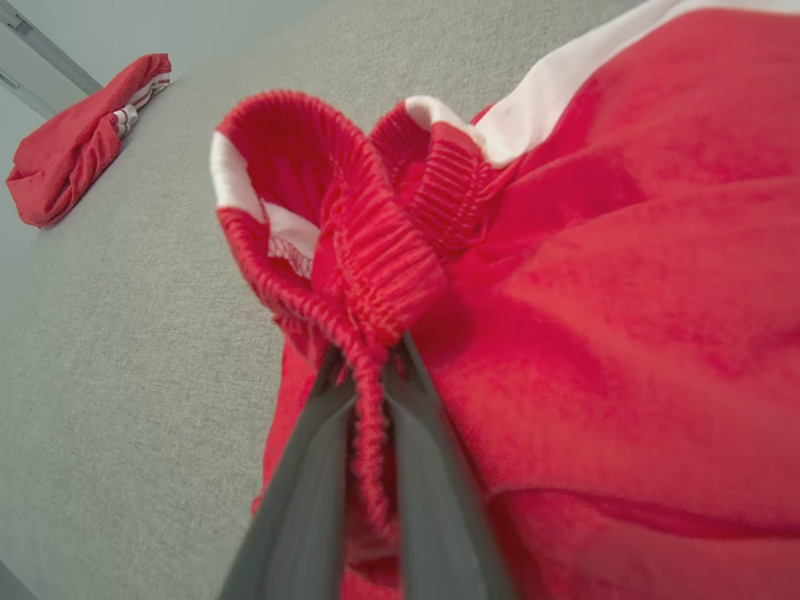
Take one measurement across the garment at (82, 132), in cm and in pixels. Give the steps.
Actual size ~ 22.1 cm
Edge pixels: (17, 209), (148, 55)
Apparent size = sqrt((148 - 17)**2 + (209 - 55)**2) = 202 px
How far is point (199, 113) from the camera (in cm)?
33.9
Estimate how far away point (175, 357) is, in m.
0.205
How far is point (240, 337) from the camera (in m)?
0.185
